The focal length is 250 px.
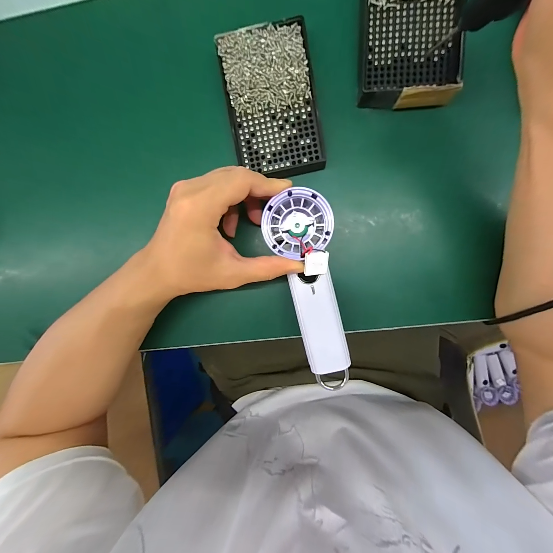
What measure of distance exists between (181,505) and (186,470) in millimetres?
42

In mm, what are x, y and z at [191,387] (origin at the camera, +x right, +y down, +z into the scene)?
(-355, 461, 1046)

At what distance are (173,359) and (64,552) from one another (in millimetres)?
852

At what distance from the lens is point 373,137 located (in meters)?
0.283

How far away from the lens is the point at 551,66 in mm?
141

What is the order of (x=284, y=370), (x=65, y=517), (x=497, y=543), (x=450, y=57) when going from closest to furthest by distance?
(x=497, y=543)
(x=65, y=517)
(x=450, y=57)
(x=284, y=370)

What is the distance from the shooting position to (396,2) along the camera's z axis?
9.19 inches

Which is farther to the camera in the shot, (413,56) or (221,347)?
(221,347)

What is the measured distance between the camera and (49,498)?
0.211 metres

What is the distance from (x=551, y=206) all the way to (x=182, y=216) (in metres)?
0.259

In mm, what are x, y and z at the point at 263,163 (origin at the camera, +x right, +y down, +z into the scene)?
(-13, -117, 258)

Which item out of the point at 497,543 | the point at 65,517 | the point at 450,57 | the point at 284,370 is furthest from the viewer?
the point at 284,370

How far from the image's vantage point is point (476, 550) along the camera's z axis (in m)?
0.173

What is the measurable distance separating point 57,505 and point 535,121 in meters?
0.458

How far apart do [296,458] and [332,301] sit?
0.694 feet

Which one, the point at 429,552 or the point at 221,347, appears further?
the point at 221,347

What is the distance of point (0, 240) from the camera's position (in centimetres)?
35.0

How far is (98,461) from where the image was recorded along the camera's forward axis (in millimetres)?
246

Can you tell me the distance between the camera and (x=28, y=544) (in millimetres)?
186

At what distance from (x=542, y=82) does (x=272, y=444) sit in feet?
1.331

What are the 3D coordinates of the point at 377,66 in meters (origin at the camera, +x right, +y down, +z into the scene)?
(0.097, -0.201, 0.241)

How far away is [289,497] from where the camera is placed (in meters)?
0.243

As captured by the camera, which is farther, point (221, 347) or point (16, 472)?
point (221, 347)
